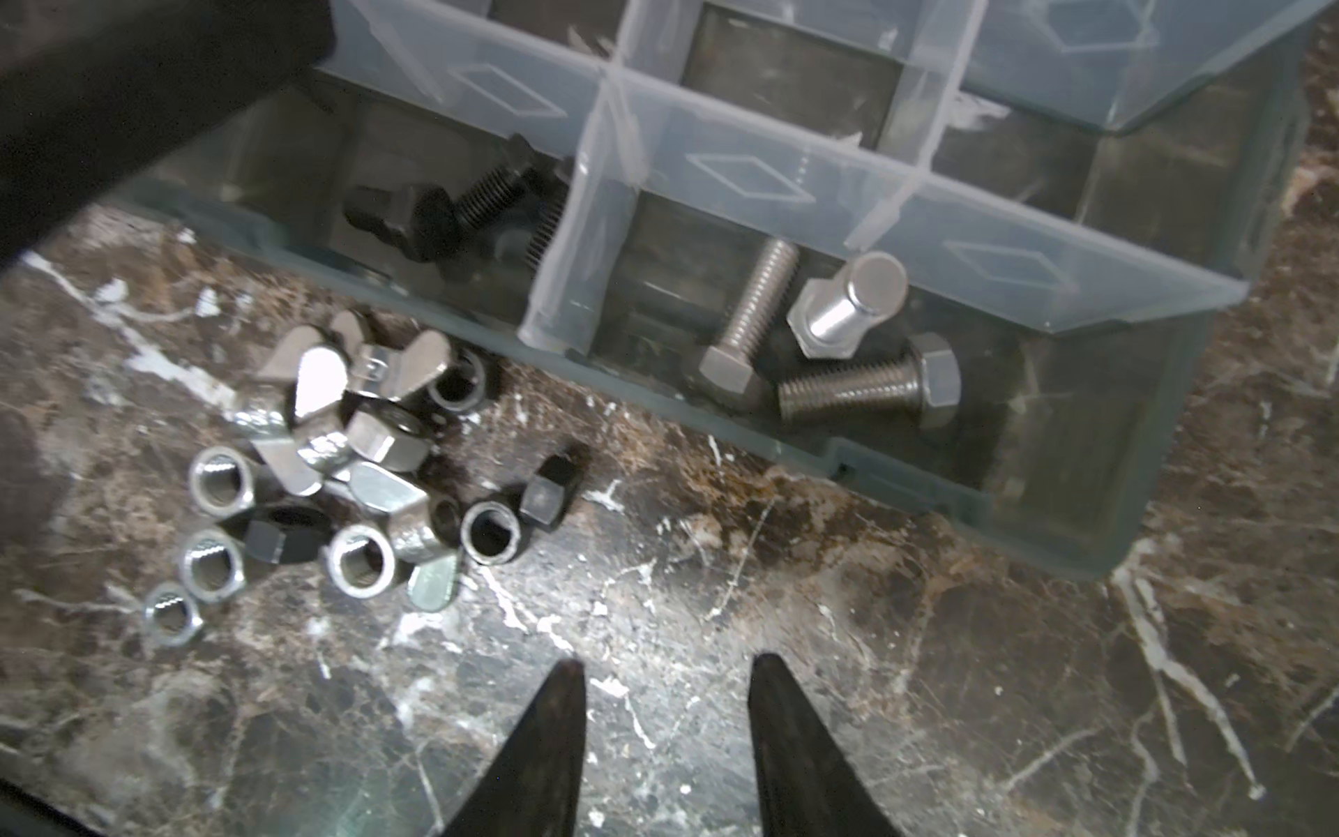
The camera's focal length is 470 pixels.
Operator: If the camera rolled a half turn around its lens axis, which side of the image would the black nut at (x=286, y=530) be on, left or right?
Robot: right
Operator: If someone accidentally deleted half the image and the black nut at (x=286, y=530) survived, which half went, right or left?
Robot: right
